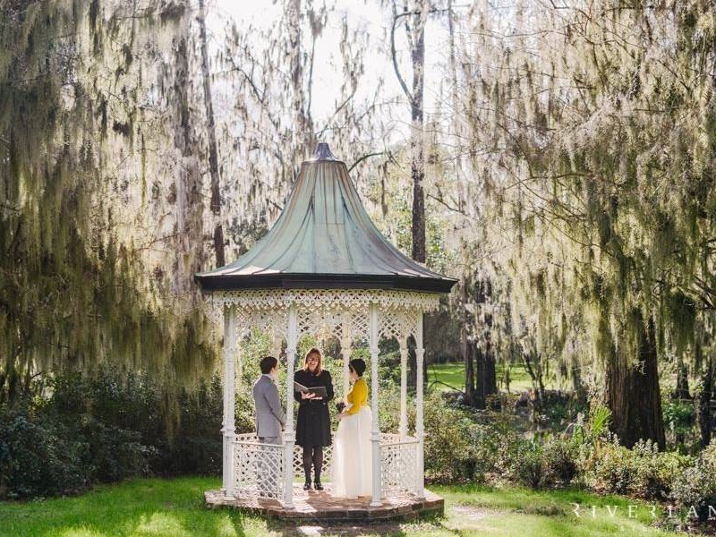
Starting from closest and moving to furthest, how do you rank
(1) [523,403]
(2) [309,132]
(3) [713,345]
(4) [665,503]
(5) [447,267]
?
(4) [665,503]
(3) [713,345]
(2) [309,132]
(5) [447,267]
(1) [523,403]

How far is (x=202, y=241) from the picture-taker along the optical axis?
15046 mm

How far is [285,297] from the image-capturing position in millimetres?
8869

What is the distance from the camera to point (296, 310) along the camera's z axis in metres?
9.14

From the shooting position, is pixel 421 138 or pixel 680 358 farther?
pixel 421 138

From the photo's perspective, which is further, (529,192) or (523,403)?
(523,403)

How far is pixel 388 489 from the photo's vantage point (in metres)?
9.56

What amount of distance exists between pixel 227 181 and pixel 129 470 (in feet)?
25.7

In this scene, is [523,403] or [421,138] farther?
[523,403]

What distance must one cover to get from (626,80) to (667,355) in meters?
5.56

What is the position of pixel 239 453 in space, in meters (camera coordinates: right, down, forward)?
(-1.30, 2.03, 9.53)

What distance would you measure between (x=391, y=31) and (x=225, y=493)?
476 inches

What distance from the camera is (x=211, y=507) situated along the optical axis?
9.20 m

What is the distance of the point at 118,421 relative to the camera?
12188 millimetres

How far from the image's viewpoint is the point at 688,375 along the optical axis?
1802cm

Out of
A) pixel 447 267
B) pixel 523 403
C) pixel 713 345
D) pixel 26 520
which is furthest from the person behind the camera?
pixel 523 403

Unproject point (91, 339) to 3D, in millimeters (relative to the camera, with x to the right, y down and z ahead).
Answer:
(-3277, 875, 10658)

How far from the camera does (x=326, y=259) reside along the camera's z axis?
912cm

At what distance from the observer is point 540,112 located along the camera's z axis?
10349 mm

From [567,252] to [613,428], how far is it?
3.31 meters

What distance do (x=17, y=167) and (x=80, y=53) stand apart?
1630 millimetres

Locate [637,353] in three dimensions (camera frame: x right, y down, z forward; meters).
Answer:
(3.35, 1.01, 10.44)

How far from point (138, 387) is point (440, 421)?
4332 mm
